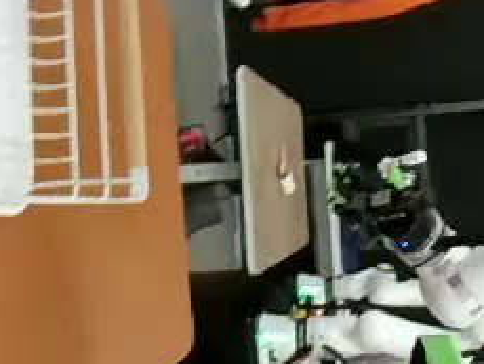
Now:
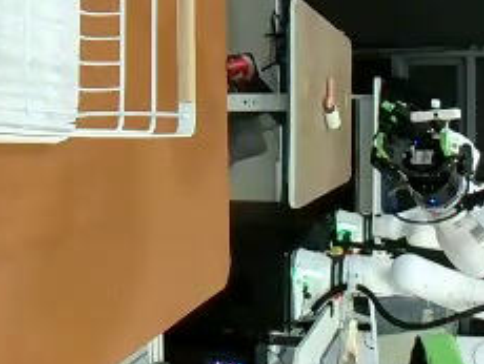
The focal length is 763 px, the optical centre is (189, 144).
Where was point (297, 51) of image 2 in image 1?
[247, 119]
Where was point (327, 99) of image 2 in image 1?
[280, 165]
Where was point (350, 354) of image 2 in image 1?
out of view
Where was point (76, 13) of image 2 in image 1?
[26, 88]
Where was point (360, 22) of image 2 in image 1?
[308, 88]
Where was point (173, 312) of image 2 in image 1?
out of view
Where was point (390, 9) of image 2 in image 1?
[337, 74]
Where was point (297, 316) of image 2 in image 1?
out of view
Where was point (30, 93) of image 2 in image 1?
out of view
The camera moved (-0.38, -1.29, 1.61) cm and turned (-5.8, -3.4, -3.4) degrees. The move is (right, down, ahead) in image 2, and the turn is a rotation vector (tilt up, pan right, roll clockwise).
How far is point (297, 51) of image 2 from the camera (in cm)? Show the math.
Same point in image 1: (247, 119)
Lens distortion: small
With the camera's turn undone = (247, 119) rotated by (5.8, 3.4, 3.4) degrees = (297, 46)
Parallax in y = 46 − 51 = -5 px, too small to triangulate
Estimated depth ≈ 211.2 cm
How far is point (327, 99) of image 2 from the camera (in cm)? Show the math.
Same point in image 1: (280, 165)
Lens distortion: small
With the camera's turn undone = (280, 165) rotated by (5.8, 3.4, 3.4) degrees = (327, 94)
Parallax in y = 94 − 99 = -5 px, too small to triangulate
Estimated depth ≈ 254.6 cm
